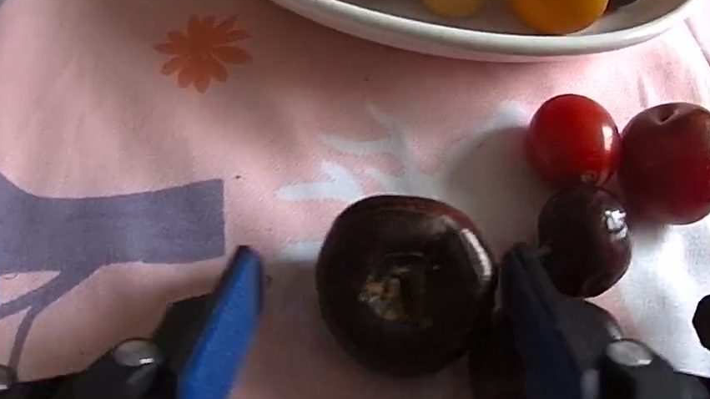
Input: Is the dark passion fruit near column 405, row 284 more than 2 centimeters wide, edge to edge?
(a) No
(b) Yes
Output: b
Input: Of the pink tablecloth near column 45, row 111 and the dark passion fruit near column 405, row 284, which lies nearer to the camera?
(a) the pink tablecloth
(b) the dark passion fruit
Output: b
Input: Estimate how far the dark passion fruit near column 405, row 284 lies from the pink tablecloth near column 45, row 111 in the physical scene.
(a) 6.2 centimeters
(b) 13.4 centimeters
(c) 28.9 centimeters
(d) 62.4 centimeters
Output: b
